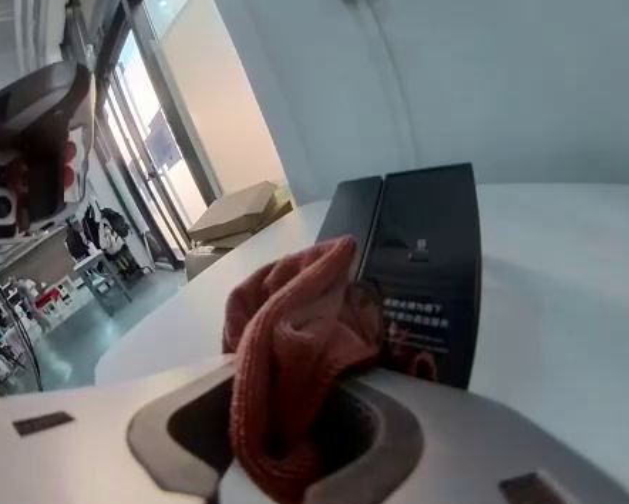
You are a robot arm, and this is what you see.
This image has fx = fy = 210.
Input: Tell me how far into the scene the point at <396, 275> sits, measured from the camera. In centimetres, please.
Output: It's about 13.0 centimetres away.
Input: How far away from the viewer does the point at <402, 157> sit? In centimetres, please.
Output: Depth: 49.1 centimetres.
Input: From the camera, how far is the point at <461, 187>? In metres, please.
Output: Roughly 0.138 metres from the viewpoint.
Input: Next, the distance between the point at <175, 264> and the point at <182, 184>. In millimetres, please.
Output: I'd say 1371 millimetres.
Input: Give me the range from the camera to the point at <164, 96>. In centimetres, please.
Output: I'd estimate 98.6 centimetres.
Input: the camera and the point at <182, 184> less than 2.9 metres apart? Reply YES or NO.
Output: YES
